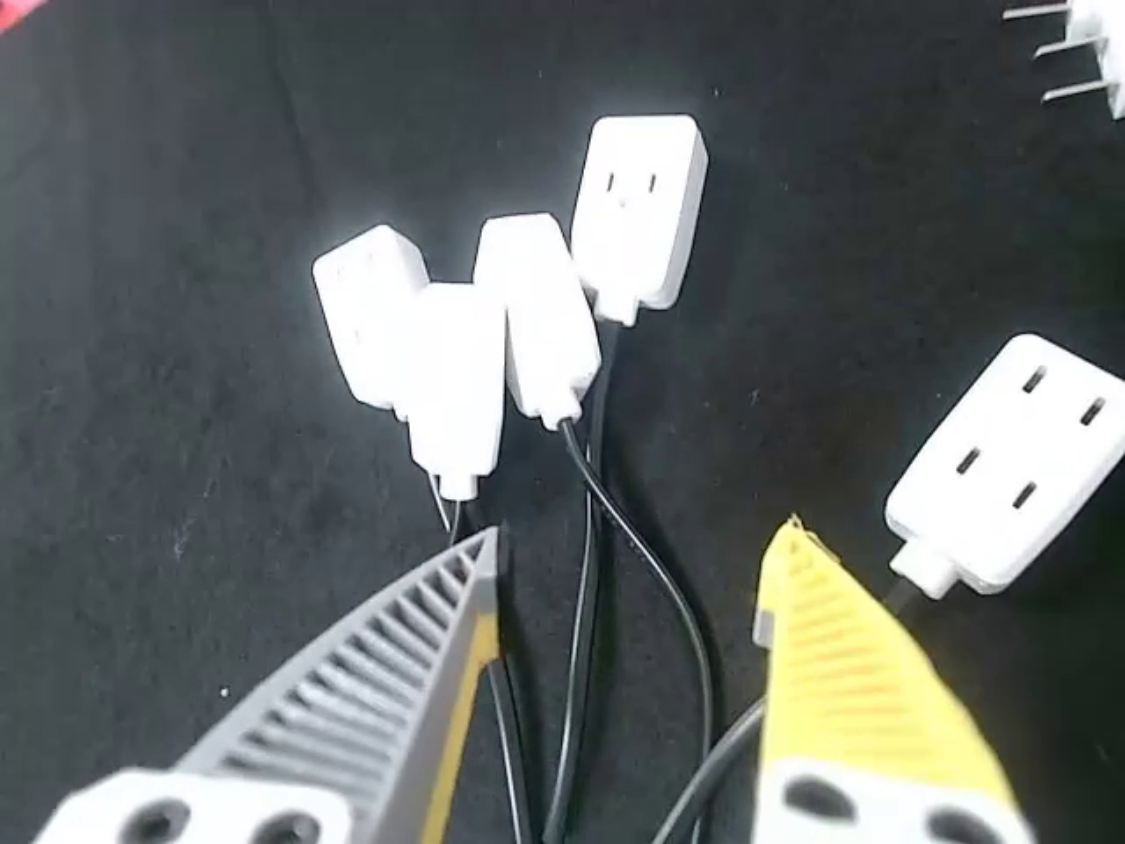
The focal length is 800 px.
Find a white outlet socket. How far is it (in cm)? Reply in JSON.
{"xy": [1032, 438], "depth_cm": 16.8}
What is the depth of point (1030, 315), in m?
0.191
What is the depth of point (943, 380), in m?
0.194
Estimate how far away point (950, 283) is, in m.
0.199
